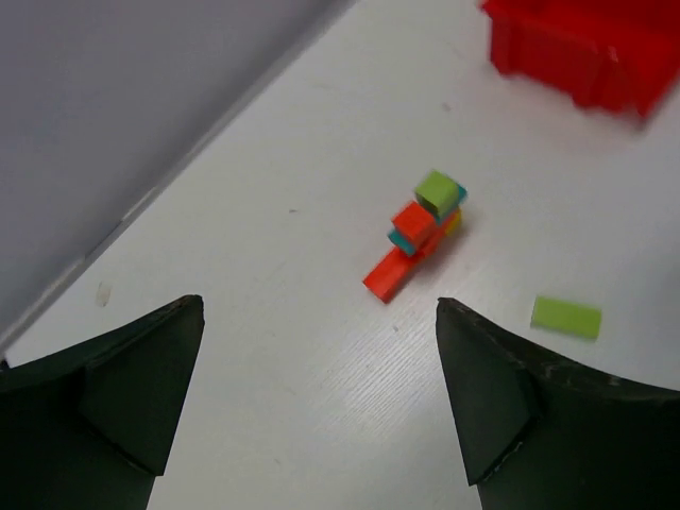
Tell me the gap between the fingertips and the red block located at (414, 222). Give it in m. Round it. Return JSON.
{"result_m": 0.20}
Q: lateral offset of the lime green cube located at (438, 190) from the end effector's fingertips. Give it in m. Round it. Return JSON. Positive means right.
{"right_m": 0.09}
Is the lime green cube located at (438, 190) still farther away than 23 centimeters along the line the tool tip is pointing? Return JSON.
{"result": false}
